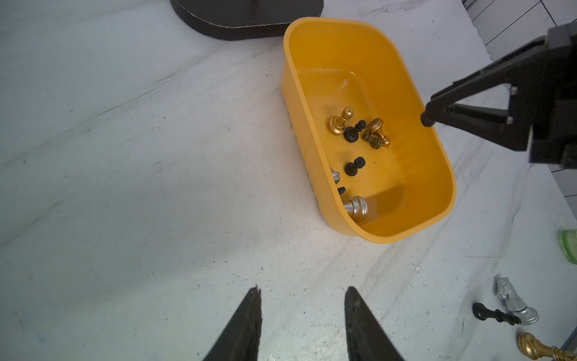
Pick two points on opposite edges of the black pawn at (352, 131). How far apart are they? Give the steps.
Actual span ≈ 2.9 cm
Edges: (347, 140), (360, 120)
Span in pixels = √((360 - 347)² + (140 - 120)²) = 24 px
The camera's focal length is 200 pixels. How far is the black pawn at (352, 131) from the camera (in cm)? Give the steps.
Distance = focal length · actual span / span in pixels = 200 · 2.9 / 24 = 24.2 cm
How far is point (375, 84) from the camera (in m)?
0.29
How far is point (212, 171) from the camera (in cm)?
20.9
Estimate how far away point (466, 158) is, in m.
0.36
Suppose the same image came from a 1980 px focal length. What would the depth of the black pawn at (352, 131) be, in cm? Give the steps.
Distance = focal length · actual span / span in pixels = 1980 · 2.9 / 24 = 239.2 cm
